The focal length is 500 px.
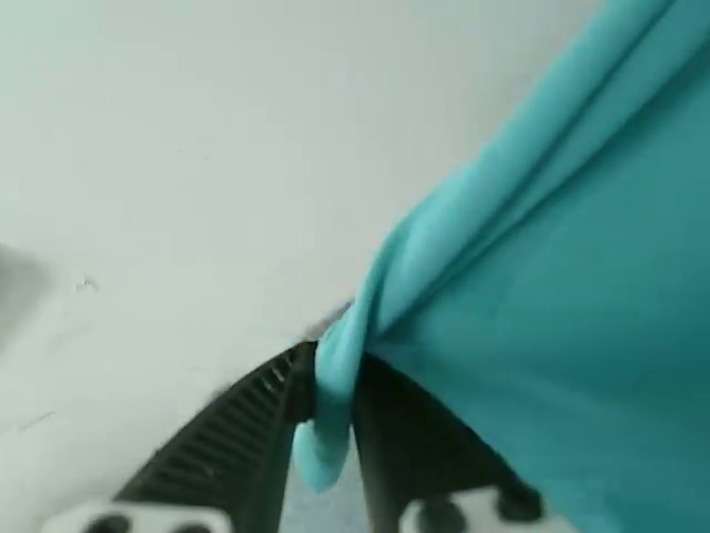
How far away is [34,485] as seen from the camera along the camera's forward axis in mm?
597

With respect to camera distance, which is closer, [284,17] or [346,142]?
[284,17]

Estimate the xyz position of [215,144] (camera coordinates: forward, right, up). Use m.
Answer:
(0.345, -0.095, 0.084)

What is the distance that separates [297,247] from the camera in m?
0.424

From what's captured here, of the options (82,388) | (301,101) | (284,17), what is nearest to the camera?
(284,17)

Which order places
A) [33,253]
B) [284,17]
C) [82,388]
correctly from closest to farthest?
[284,17], [33,253], [82,388]

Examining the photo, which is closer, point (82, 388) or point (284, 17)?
point (284, 17)

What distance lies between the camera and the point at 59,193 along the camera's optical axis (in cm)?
34.7

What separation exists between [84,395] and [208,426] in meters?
0.484

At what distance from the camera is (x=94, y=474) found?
2.005ft

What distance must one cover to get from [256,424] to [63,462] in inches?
23.67

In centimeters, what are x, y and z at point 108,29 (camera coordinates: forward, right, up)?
(28.3, -13.8, 13.4)

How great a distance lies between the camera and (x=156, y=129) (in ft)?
1.082

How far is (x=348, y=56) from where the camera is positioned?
12.57 inches

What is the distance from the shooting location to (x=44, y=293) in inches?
15.91

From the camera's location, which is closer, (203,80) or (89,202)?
(203,80)

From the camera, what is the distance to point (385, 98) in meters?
0.342

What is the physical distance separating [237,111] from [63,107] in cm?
10.4

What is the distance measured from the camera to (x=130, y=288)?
0.421 metres

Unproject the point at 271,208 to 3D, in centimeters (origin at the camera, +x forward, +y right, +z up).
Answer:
(39.2, -6.4, 4.6)

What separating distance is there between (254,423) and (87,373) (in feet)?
1.493

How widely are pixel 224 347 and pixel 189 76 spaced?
0.273 meters

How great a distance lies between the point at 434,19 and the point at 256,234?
205 mm
